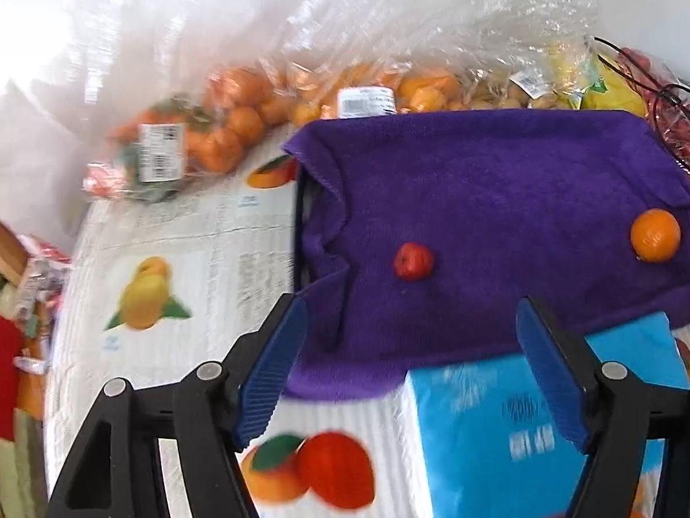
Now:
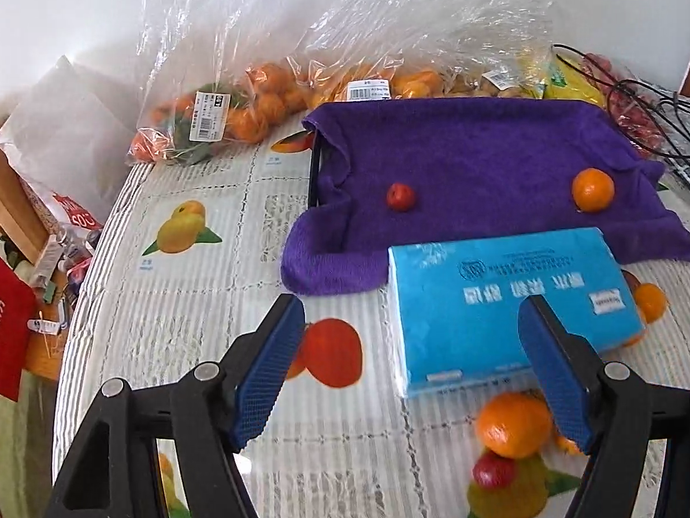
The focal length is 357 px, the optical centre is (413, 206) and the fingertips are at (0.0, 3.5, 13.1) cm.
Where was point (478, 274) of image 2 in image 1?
[527, 415]
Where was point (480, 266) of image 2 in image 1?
[530, 403]
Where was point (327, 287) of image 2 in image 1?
[326, 396]
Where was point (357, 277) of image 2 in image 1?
[362, 389]
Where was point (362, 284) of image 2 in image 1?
[368, 394]
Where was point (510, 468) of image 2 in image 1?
out of view
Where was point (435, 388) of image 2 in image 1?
out of view
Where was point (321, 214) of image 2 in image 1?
[310, 296]
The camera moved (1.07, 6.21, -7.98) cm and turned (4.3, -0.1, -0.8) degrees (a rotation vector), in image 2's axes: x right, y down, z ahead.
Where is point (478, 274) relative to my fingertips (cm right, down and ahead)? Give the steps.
Same point in image 1: (527, 415)
Lens distortion: too large to triangulate
Depth by eye ~ 20.5 cm
Right of the camera = (x - centre x) * depth / focal length = (478 - 413) * 20.5 / 357 = 3.7 cm
Down from the camera = (y - centre y) * depth / focal length = (274 - 206) * 20.5 / 357 = 3.9 cm
From the fingertips = (right, down, depth) - fingertips = (3.7, 3.9, 20.5) - (0.0, 3.5, 13.1) = (3.7, 0.4, 7.4) cm
Between the fingers? no
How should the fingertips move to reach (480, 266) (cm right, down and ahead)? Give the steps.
Same point in image 1: (530, 403)
Lens distortion: too large to triangulate
Depth by eye ~ 20.9 cm
Right of the camera = (x - centre x) * depth / focal length = (480 - 413) * 20.9 / 357 = 3.9 cm
Down from the camera = (y - centre y) * depth / focal length = (266 - 206) * 20.9 / 357 = 3.5 cm
From the fingertips = (right, down, depth) - fingertips = (3.9, 3.5, 20.9) - (0.0, 3.5, 13.1) = (3.9, 0.0, 7.8) cm
Between the fingers? no
